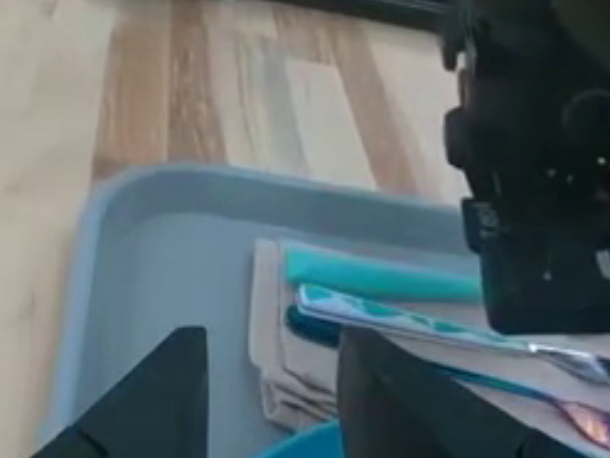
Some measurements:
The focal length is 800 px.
Measured in 3D, the distance from point column 23, row 451 to point column 603, row 434 is 0.263 m.
The range from the camera to point column 131, row 75 is 0.526 m.
Point column 598, row 412 has a depth from the camera of 0.403 m.
From where the picture was taken, point column 284, row 304 is about 0.391 m away.
The distance from the camera to point column 603, row 434 is 0.391 m.
From the viewpoint of this photo, point column 25, row 171 is 0.415 m away.
The camera is separated from point column 23, row 451 by 0.289 m.
The segment joining point column 25, row 171 and point column 284, row 304 has a length of 0.156 m.
